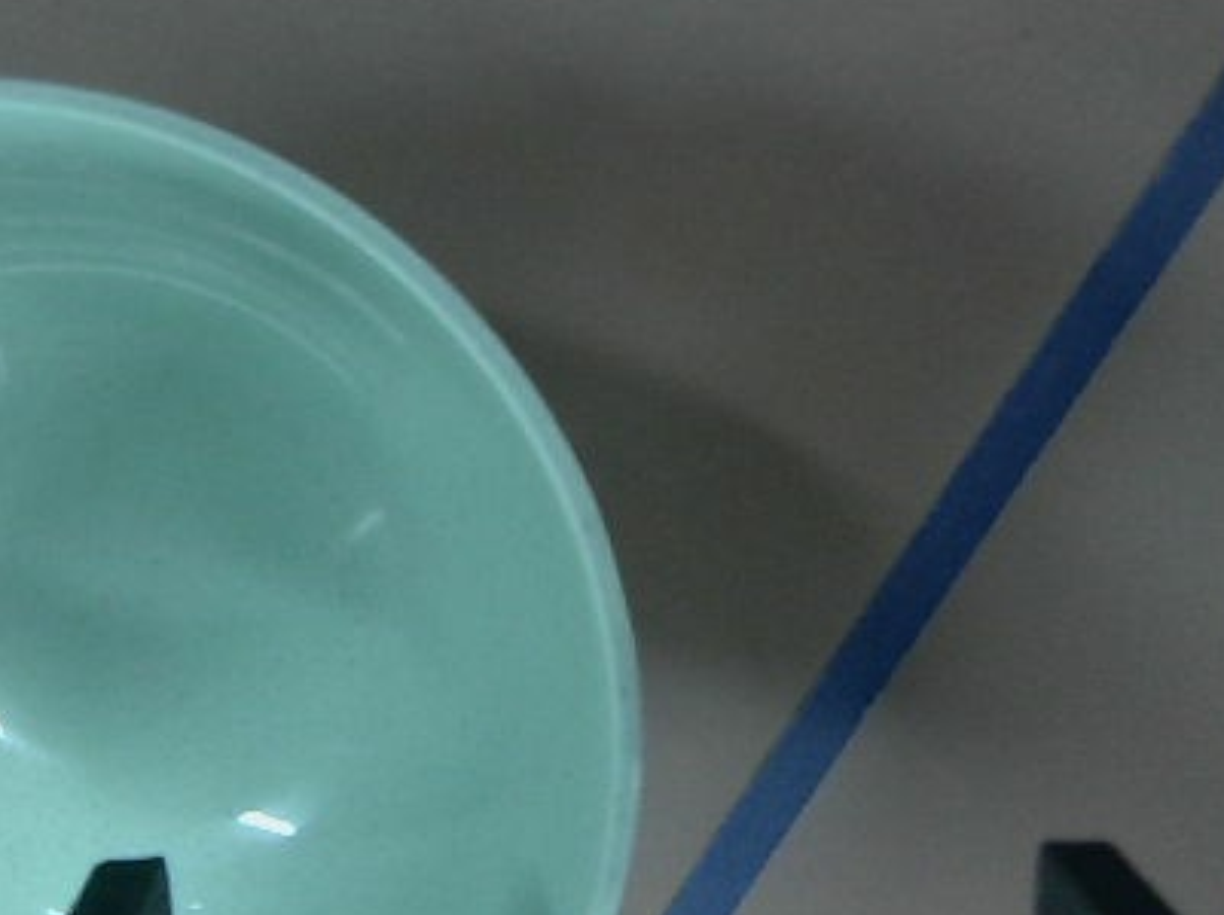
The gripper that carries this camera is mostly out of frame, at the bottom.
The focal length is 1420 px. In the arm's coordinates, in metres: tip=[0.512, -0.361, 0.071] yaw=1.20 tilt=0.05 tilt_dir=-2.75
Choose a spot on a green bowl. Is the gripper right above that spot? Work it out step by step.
Green bowl: pixel (19, 498)
Going straight down, the gripper lands at: (593, 876)
Error right in the image ≈ -0.084 m
Error up in the image ≈ 0.036 m
Image right, in the arm's axes = (cos(yaw), sin(yaw)) = (cos(1.20), sin(1.20)) = (0.362, 0.932)
Image up, in the arm's axes = (-sin(yaw), cos(yaw)) = (-0.932, 0.362)
Move = error right × image right + error up × image up = -0.084 × (0.362, 0.932) + 0.036 × (-0.932, 0.362) = (-0.064, -0.065) m
New position = tip + move = (0.512, -0.361) + (-0.064, -0.065) = (0.448, -0.426) m
Length of the move = √((-0.064)² + (-0.065)²) = 0.091 m
Lined up (within 0.02 m)? 0.091 ≥ 0.02, so no
